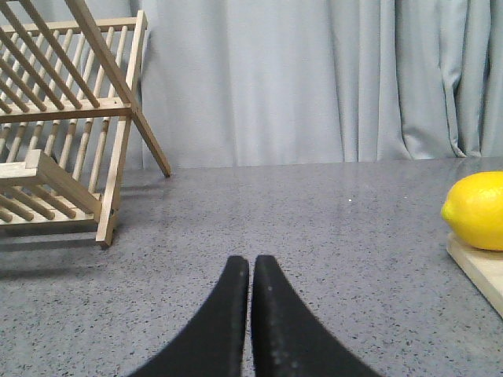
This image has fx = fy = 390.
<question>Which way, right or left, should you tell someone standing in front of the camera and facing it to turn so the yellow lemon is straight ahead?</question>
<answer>left</answer>
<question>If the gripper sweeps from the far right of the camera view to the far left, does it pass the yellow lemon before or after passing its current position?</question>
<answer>before</answer>
